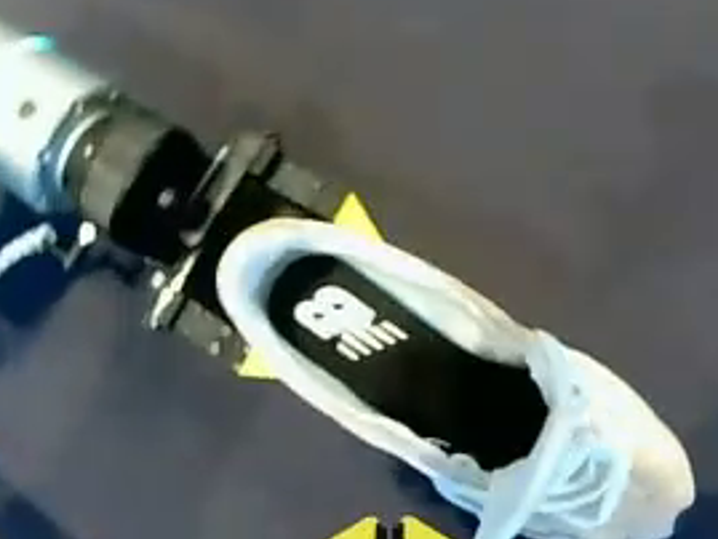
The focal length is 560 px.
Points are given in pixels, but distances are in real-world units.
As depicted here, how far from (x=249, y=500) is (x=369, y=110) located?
0.903 ft

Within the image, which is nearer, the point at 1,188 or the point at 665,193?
the point at 665,193

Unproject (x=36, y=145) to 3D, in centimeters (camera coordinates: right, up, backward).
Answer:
(-18.9, 7.6, -28.6)

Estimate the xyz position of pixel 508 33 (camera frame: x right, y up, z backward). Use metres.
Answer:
(0.103, 0.170, -0.365)

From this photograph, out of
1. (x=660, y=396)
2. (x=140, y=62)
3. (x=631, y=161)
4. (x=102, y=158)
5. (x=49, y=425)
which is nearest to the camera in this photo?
(x=102, y=158)

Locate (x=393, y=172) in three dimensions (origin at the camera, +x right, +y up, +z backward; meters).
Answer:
(0.022, 0.064, -0.364)

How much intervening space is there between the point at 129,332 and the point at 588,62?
0.378 metres

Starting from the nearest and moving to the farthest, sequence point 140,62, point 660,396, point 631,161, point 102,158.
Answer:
point 102,158 → point 660,396 → point 631,161 → point 140,62

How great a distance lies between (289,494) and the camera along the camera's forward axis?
0.345 meters

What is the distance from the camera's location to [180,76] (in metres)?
0.408

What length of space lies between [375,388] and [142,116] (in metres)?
0.192

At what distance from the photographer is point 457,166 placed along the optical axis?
0.357 m

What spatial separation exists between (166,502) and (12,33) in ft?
1.146

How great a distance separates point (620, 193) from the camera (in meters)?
0.335

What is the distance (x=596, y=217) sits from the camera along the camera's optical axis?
13.22 inches

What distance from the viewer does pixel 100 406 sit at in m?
0.379

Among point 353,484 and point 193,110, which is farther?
point 193,110

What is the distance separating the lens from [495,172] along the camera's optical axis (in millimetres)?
352

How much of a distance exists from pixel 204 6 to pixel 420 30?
18.1 centimetres

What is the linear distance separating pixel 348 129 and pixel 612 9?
0.711 ft

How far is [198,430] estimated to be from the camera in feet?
1.188

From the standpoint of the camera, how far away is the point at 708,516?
0.959 feet

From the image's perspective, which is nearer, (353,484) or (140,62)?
(353,484)
